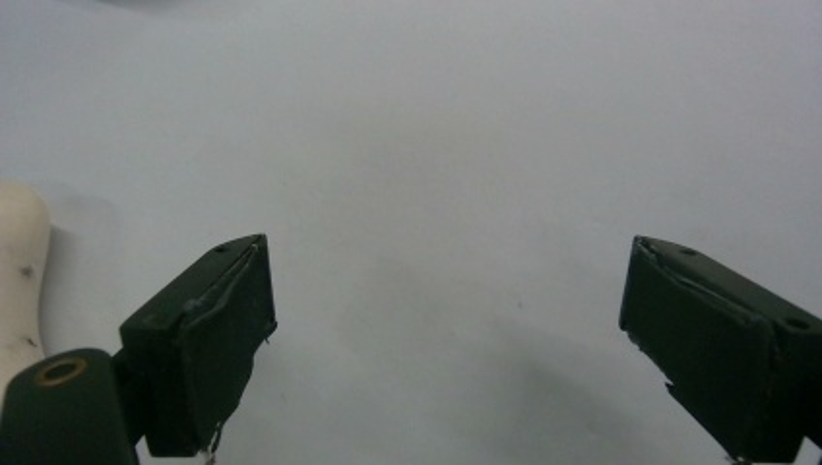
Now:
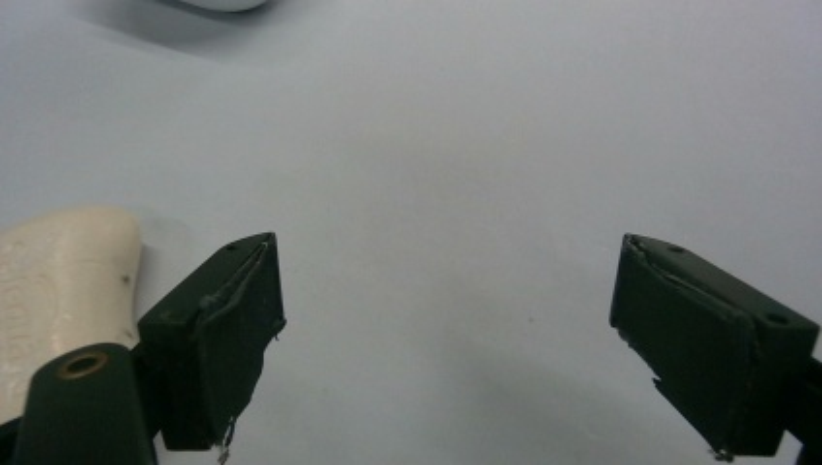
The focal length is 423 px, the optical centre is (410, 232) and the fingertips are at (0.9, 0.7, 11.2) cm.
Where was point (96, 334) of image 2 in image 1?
out of view
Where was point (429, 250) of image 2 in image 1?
[403, 230]
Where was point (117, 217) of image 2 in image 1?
[17, 197]
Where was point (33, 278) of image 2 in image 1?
out of view
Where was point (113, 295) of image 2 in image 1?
[9, 291]
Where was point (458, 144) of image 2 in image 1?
[433, 112]
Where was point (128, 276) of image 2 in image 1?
[31, 267]
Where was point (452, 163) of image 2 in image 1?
[427, 134]
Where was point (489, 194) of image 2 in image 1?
[469, 168]
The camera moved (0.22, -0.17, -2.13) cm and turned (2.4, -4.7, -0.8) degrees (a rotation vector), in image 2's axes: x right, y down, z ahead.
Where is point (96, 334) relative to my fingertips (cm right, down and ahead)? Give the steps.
Match in image 1: out of view, so can't triangulate
Depth by eye ≈ 12.0 cm
Right of the camera = (x - centre x) × depth / focal length = (96 - 410) × 12.0 / 423 = -8.9 cm
Down from the camera = (y - centre y) × depth / focal length = (334 - 232) × 12.0 / 423 = 2.9 cm
From the fingertips = (right, down, depth) - fingertips = (-8.9, 2.9, 12.0) - (0.9, 0.7, 11.2) = (-9.8, 2.2, 0.8) cm
Between the fingers? no
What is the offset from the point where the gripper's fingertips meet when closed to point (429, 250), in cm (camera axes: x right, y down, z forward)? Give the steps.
Match in image 1: (403, 230)
Lens distortion: small
Corrected for the turn = (403, 230) rotated by (-2.4, 4.7, 0.8) degrees = (438, 248)
Parallax in x = 438 - 429 = 9 px, too small to triangulate
Depth by eye ≈ 16.5 cm
Right of the camera = (x - centre x) × depth / focal length = (429 - 410) × 16.5 / 423 = 0.7 cm
Down from the camera = (y - centre y) × depth / focal length = (250 - 232) × 16.5 / 423 = 0.7 cm
From the fingertips = (right, down, depth) - fingertips = (0.7, 0.7, 16.5) - (0.9, 0.7, 11.2) = (-0.2, 0.0, 5.3) cm
Between the fingers? no
